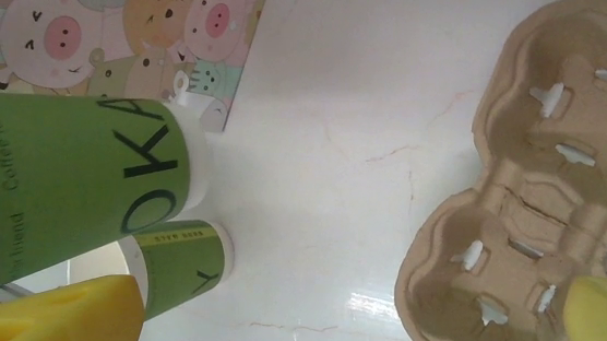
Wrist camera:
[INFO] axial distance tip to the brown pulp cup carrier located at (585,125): 155 millimetres
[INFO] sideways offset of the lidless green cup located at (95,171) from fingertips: 105 millimetres to the left
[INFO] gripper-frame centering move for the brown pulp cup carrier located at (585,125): 133 millimetres to the right / 27 millimetres down
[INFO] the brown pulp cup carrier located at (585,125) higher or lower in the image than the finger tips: higher
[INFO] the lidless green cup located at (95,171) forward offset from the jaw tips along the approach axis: 80 millimetres
